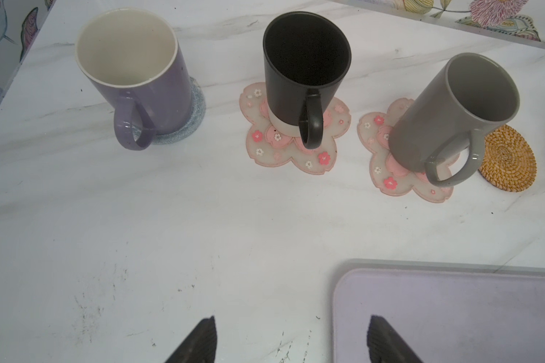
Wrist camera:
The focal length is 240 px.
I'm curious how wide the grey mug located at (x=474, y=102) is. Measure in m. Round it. Width-wise, the grey mug located at (x=474, y=102) comes in at 0.08 m.
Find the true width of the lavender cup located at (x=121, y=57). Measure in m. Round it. For the lavender cup located at (x=121, y=57), the width is 0.08 m.
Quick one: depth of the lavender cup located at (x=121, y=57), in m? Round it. Looking through the camera, the lavender cup located at (x=121, y=57) is about 0.26 m away.
